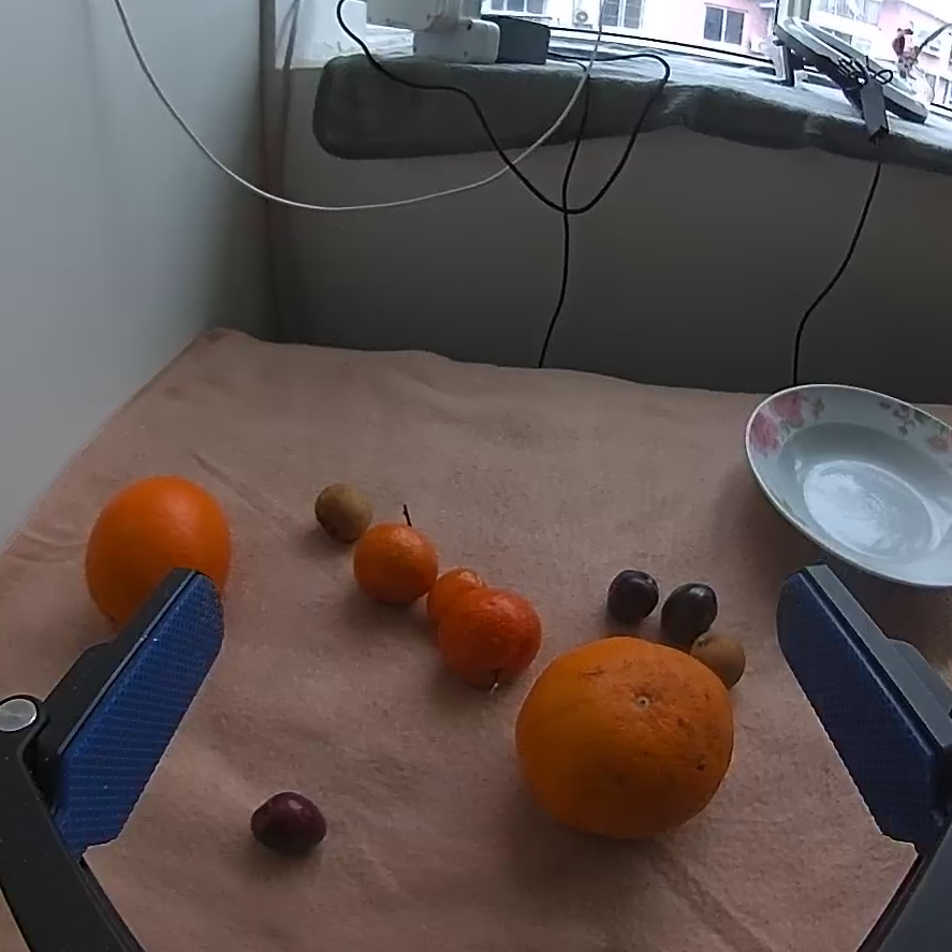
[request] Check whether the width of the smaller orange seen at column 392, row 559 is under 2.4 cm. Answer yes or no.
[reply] no
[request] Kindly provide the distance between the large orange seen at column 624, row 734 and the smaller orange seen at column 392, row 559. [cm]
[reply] 13.0
